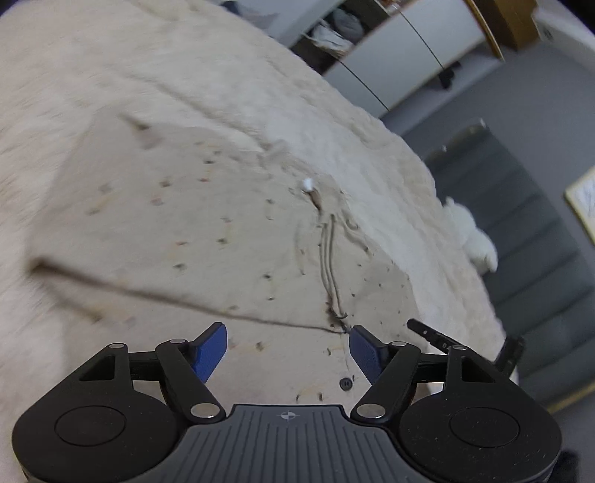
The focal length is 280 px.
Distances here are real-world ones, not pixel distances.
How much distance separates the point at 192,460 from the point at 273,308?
0.21 metres

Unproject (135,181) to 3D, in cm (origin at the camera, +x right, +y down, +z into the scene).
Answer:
(-13.3, -7.0, 20.1)

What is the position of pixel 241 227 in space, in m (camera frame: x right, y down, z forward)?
(-0.052, -0.037, 0.270)

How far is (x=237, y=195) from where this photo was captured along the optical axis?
286 mm

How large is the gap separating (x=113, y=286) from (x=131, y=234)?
0.146 ft

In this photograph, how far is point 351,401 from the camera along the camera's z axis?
0.846 feet

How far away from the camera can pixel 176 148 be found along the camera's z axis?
252mm

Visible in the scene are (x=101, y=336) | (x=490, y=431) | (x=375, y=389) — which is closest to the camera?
(x=490, y=431)

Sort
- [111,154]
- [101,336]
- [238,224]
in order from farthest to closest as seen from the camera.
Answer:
[238,224], [111,154], [101,336]

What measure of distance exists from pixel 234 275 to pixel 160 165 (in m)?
0.13

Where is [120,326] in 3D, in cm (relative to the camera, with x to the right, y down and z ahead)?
(-11.0, 4.0, 15.1)

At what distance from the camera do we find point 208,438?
0.160ft

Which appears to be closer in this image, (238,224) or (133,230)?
(133,230)

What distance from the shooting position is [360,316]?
336 millimetres

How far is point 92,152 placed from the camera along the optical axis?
17.8 cm

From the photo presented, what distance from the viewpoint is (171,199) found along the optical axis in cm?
22.2

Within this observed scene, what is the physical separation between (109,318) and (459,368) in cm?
18.5

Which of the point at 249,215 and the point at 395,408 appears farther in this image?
the point at 249,215

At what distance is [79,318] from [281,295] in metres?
0.18

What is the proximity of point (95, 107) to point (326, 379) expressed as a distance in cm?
36.3

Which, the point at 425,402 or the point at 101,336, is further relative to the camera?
the point at 101,336

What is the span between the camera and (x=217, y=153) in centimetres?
29.5

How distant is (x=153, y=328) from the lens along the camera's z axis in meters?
0.17
